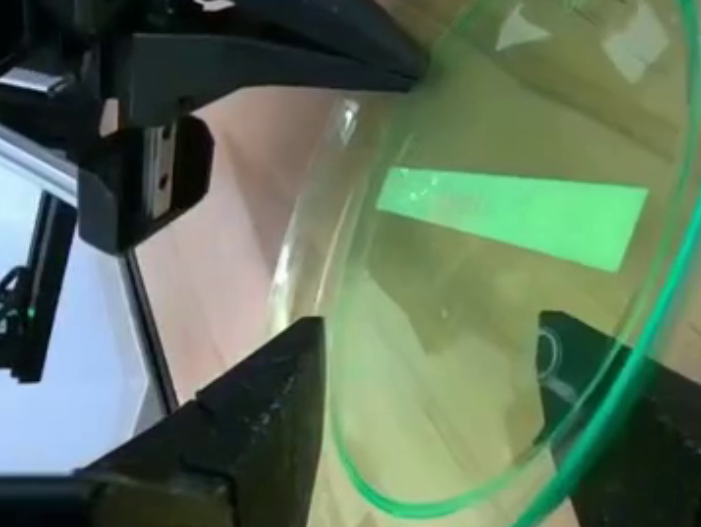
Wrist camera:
gripper aim correction toward the translucent green plate at pixel (503, 223): Right: 2 centimeters, then up: 1 centimeter.
the translucent green plate at pixel (503, 223) axial distance ahead of gripper: 4 centimeters.
